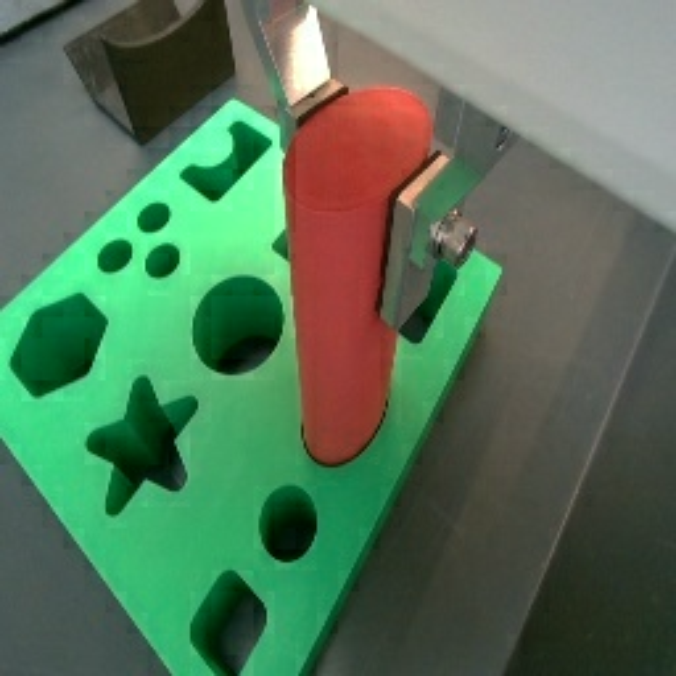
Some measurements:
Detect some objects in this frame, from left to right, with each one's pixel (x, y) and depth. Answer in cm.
1. green shape sorting board: [149, 392], 23.0 cm
2. dark brown curved block: [149, 64], 35.6 cm

